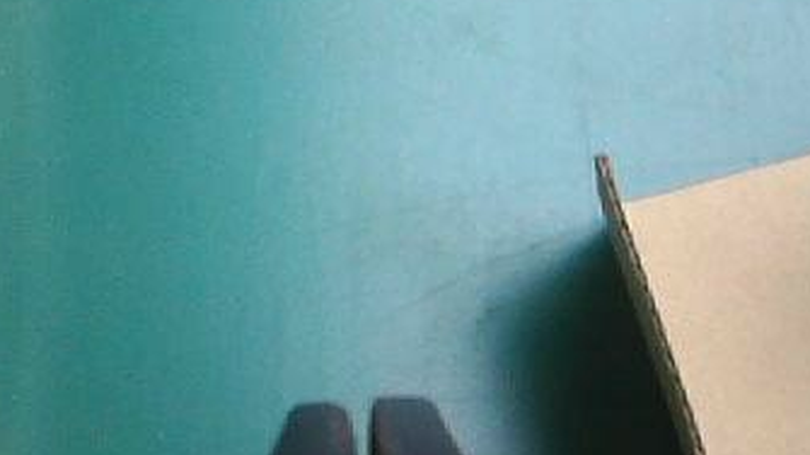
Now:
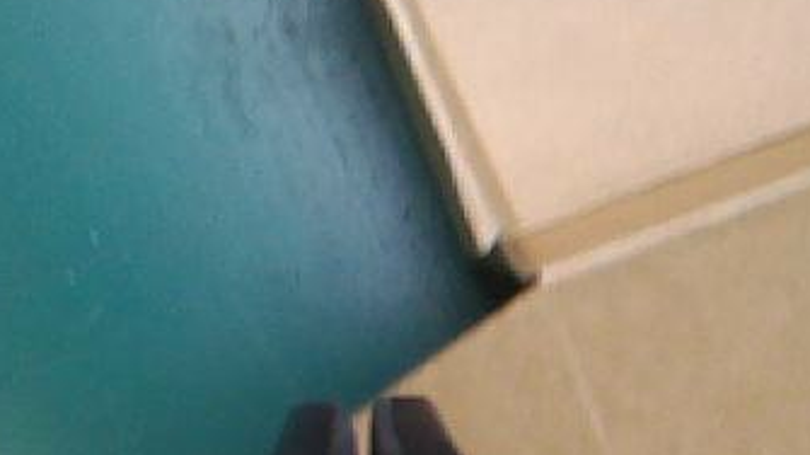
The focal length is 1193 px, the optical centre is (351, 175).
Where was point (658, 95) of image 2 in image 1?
out of view
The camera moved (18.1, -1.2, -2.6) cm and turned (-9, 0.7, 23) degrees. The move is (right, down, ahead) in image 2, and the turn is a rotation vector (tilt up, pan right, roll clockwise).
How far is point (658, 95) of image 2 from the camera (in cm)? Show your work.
Same point in image 1: out of view, so can't triangulate
Depth by eye ≈ 34.3 cm
